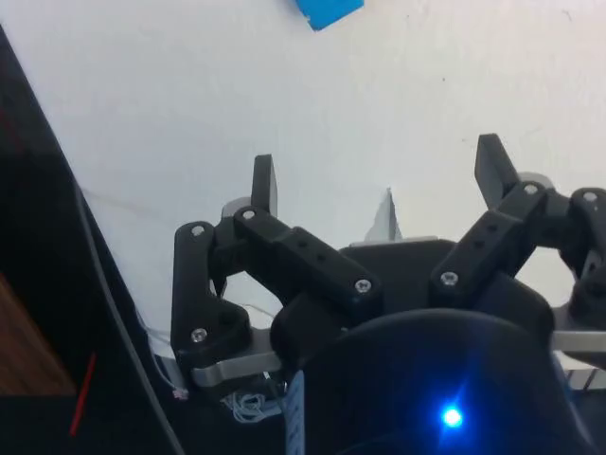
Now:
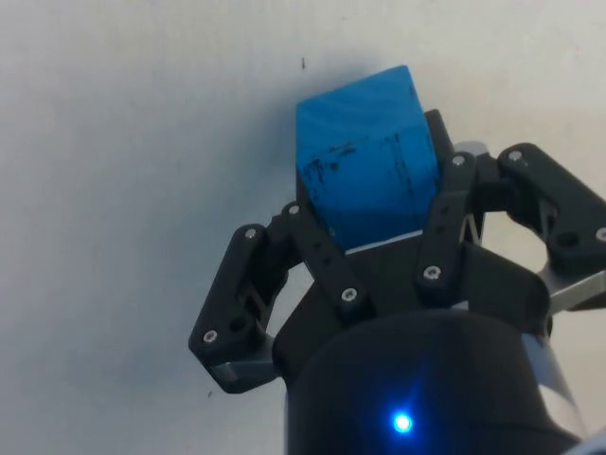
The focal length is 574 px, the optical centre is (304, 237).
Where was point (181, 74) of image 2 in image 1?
out of view
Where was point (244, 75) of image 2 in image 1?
out of view
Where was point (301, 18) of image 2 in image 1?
out of view
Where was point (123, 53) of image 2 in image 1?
out of view
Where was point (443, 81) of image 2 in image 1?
out of view
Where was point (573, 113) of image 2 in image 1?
out of view
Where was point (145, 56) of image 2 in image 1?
out of view
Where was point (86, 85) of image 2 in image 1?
out of view
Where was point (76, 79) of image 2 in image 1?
out of view
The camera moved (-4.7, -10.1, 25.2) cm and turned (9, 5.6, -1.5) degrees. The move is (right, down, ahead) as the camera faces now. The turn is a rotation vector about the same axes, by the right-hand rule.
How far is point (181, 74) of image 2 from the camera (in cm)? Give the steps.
Match in image 1: out of view, so can't triangulate
Estimated depth ≈ 27.3 cm
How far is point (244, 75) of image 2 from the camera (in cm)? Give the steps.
Match in image 1: out of view, so can't triangulate
Estimated depth ≈ 27.4 cm
